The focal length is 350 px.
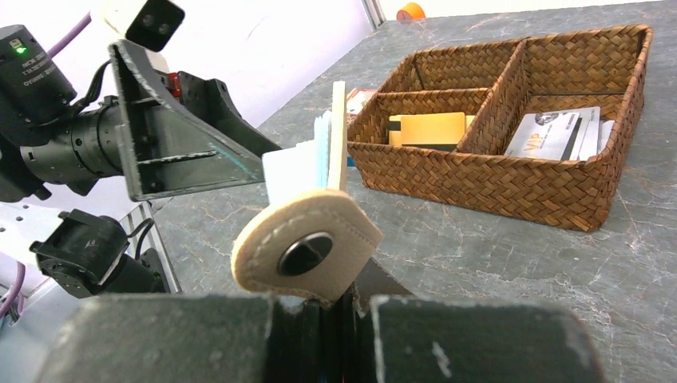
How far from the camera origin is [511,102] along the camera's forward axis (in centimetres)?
37.7

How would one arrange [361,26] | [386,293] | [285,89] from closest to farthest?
[386,293], [285,89], [361,26]

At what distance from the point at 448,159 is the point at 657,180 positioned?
17.2 cm

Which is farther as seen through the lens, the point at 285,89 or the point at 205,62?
the point at 285,89

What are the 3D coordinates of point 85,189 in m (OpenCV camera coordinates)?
(-0.226, -0.003, 0.308)

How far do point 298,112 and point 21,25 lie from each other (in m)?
0.49

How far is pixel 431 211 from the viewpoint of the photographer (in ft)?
1.23

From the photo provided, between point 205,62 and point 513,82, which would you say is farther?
point 205,62

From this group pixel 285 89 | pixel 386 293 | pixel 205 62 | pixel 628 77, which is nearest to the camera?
pixel 386 293

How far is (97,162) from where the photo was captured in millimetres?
267

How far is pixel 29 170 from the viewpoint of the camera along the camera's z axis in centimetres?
28.1

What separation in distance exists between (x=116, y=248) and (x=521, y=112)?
1.737 feet

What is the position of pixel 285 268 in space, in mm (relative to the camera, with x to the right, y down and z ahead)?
(-10, 15, 70)

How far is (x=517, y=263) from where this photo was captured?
294 millimetres

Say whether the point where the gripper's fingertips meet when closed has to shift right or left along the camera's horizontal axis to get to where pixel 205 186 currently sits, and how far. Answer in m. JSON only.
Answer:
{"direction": "left", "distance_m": 0.083}

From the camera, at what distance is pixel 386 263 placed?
0.35 meters

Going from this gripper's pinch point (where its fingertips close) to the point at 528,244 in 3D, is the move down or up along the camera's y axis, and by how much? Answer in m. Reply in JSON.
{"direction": "down", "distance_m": 0.029}

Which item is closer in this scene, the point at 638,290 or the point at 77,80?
the point at 638,290

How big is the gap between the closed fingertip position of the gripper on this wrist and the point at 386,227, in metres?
0.25

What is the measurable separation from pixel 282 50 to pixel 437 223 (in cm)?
61.7

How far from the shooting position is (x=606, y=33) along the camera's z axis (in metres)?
0.33

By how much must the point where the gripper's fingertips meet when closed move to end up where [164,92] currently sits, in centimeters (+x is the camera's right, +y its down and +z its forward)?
(-10.9, -8.1, 7.1)

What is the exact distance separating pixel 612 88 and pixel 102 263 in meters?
0.62

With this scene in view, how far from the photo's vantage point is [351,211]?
0.07 m

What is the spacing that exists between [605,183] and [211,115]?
330mm

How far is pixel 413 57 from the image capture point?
0.48 m

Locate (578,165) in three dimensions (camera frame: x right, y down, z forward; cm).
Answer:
(17.1, -1.9, 24.2)
